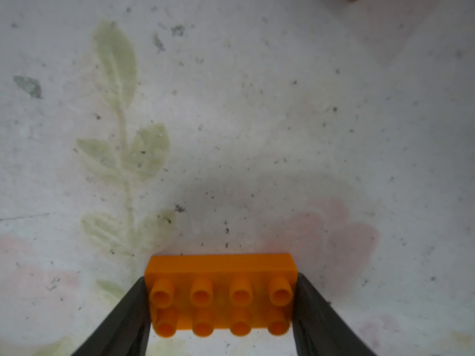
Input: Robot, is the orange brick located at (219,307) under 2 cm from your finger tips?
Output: yes
